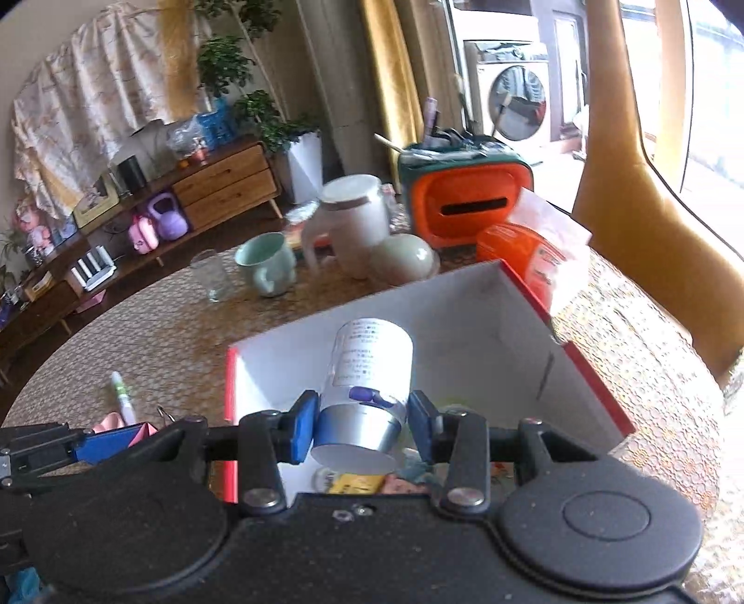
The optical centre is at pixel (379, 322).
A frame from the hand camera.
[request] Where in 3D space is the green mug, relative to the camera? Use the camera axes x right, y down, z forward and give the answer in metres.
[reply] -0.138, -0.076, 0.472
